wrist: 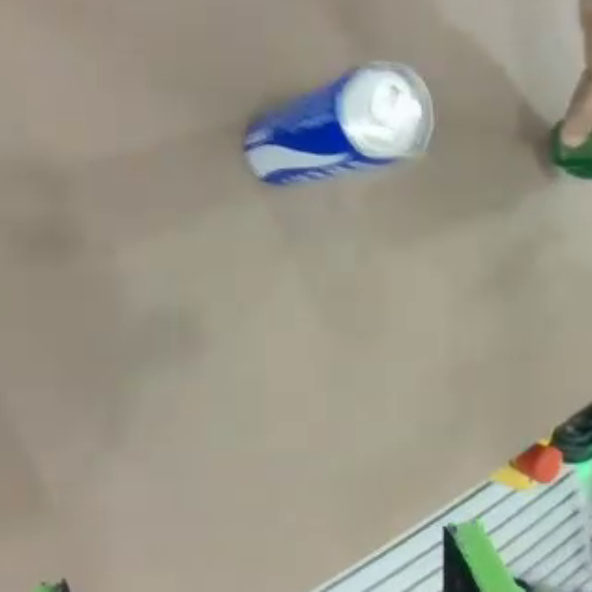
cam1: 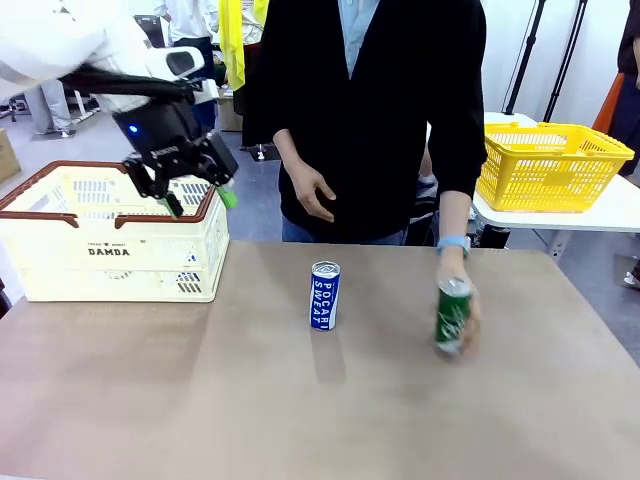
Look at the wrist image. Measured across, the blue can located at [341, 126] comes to 4 centimeters.
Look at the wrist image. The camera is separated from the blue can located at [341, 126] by 32 centimeters.
